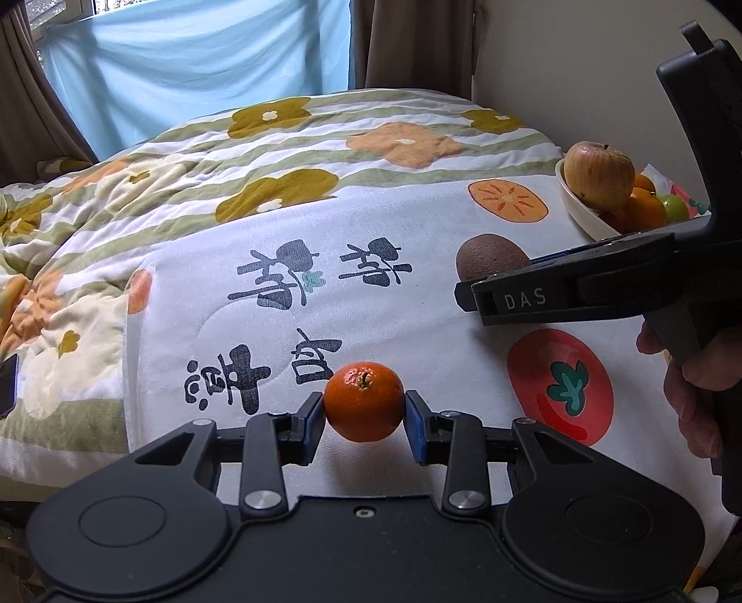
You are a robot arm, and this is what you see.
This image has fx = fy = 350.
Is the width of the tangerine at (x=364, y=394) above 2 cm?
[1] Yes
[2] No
1
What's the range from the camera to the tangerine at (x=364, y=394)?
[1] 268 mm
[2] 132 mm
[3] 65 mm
2
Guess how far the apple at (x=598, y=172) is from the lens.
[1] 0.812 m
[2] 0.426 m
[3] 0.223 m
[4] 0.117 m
3
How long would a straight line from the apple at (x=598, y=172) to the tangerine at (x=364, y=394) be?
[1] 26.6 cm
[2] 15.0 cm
1
